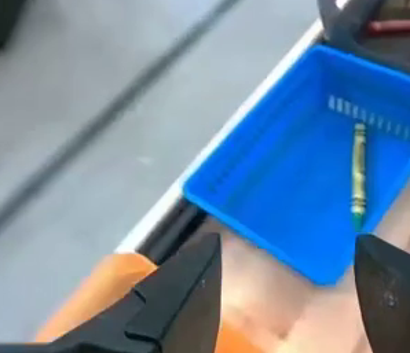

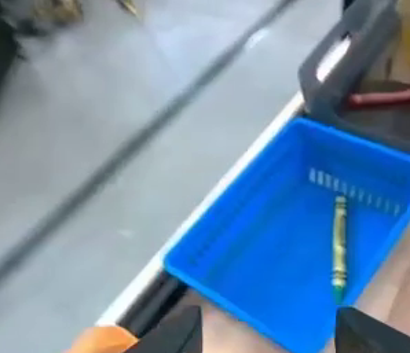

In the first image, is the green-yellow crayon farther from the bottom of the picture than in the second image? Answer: yes
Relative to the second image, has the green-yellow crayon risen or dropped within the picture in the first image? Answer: risen
